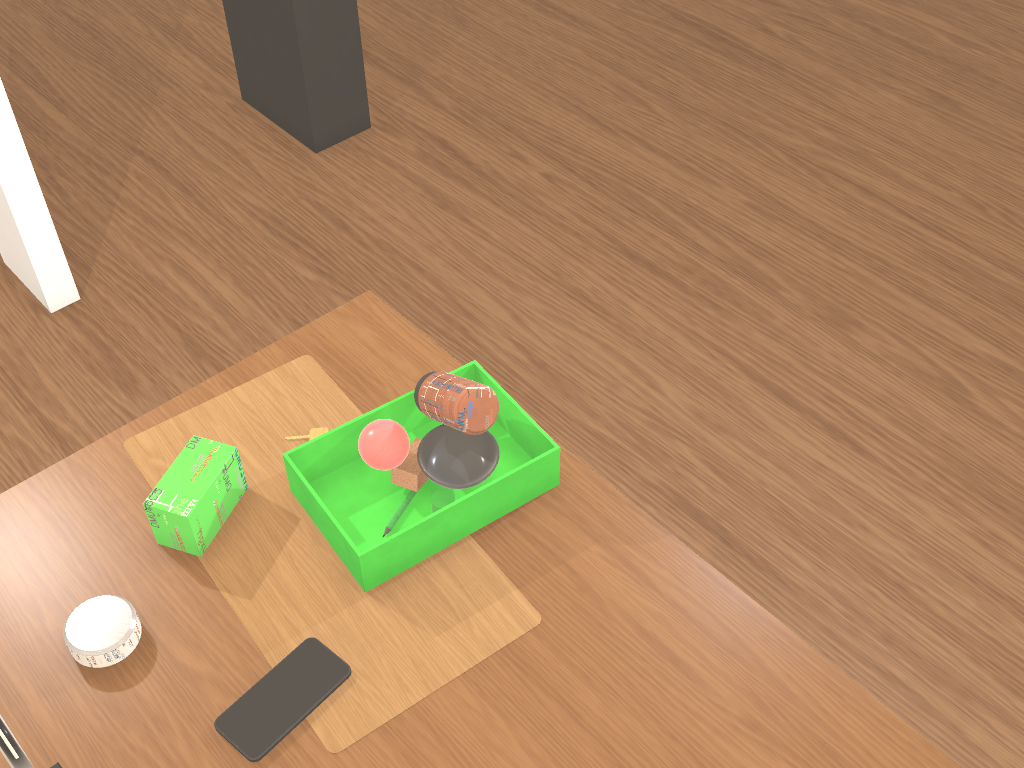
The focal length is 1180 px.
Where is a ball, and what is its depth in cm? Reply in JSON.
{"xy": [383, 444], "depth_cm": 150.5}
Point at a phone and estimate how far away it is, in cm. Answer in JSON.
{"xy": [282, 699], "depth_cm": 135.6}
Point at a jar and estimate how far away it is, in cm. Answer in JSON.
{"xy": [457, 402], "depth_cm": 148.5}
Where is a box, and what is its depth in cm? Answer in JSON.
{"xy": [196, 495], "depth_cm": 147.2}
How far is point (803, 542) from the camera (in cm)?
232.0
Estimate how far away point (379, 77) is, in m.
3.54
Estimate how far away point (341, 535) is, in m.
1.44
